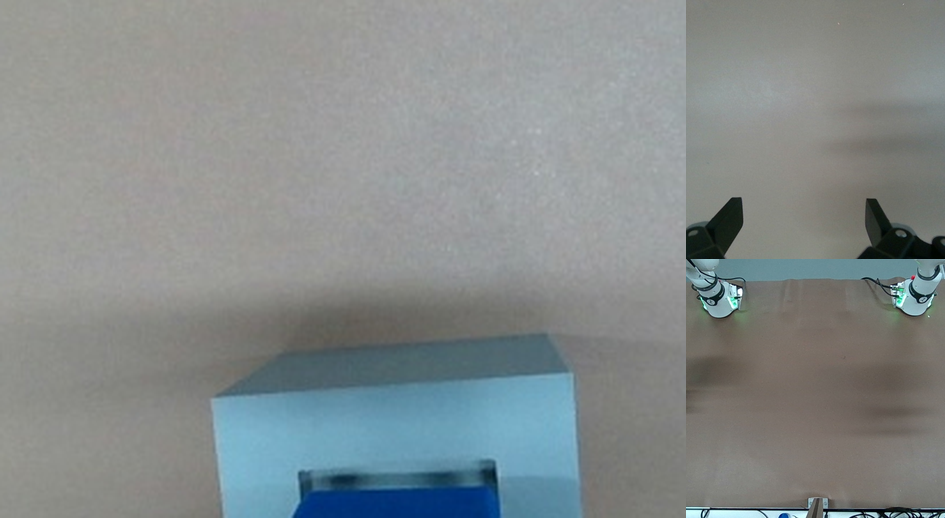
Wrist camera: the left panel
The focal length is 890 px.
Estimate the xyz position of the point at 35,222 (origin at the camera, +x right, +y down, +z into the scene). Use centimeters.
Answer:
(-10.2, -1.2, 31.2)

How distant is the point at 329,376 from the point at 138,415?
97 mm

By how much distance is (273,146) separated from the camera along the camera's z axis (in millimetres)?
299

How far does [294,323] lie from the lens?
30.0 centimetres

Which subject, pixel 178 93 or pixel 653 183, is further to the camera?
pixel 178 93

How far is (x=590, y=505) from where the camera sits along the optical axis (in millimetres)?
287

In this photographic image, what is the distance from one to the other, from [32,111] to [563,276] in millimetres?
184

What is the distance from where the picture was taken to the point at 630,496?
285mm

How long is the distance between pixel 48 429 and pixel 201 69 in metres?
0.133

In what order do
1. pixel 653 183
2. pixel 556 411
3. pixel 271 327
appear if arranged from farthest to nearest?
1. pixel 271 327
2. pixel 653 183
3. pixel 556 411

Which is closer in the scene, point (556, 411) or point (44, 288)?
point (556, 411)

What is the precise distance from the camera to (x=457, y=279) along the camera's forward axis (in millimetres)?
291

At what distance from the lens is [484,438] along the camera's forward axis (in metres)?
0.213

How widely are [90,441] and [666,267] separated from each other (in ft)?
0.669

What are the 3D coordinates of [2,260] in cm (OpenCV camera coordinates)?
(-11.4, 0.2, 31.4)

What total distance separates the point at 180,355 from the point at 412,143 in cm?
10.6

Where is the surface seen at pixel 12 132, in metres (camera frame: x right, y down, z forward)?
(-0.109, -0.041, 0.312)

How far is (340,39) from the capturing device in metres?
0.294

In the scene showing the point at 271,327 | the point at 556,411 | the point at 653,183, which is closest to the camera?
the point at 556,411

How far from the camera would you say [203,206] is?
0.995ft

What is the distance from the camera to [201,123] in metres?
0.302

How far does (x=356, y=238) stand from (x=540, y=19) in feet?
0.301
